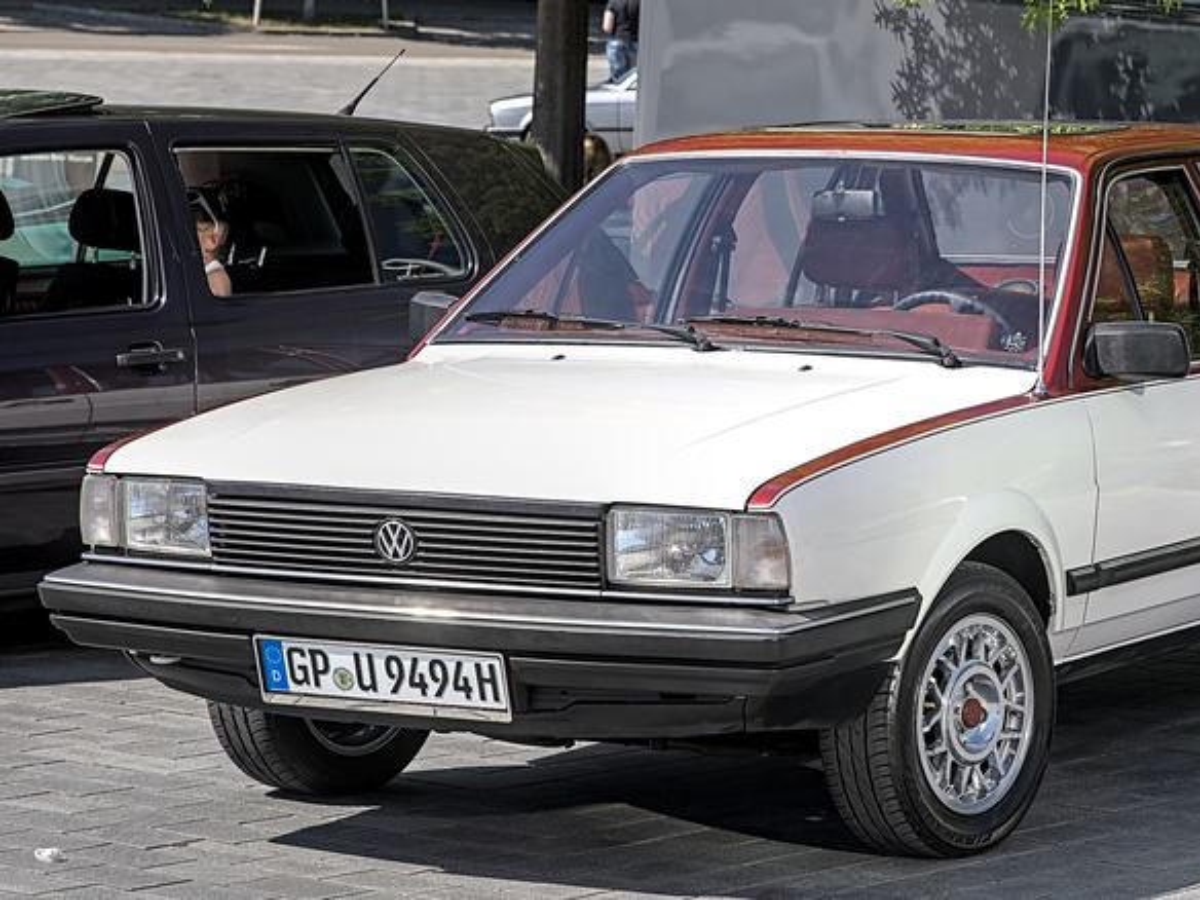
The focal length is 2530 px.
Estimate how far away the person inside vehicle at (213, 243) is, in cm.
881.2
